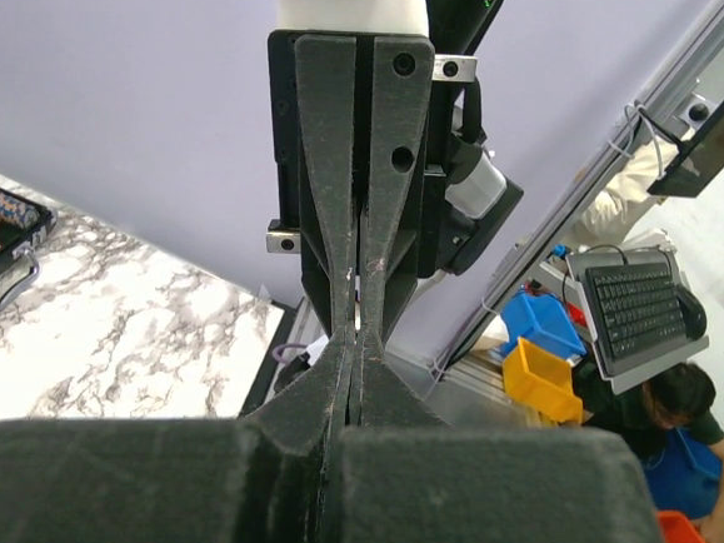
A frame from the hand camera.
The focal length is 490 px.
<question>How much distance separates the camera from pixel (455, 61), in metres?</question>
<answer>0.187 m</answer>
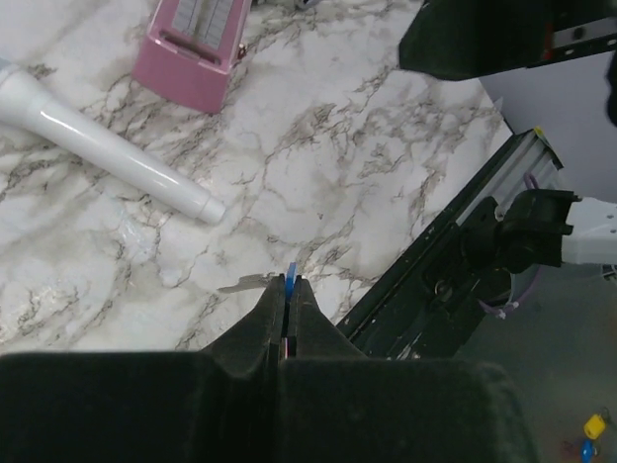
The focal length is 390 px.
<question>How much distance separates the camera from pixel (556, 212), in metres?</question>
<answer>0.432 m</answer>
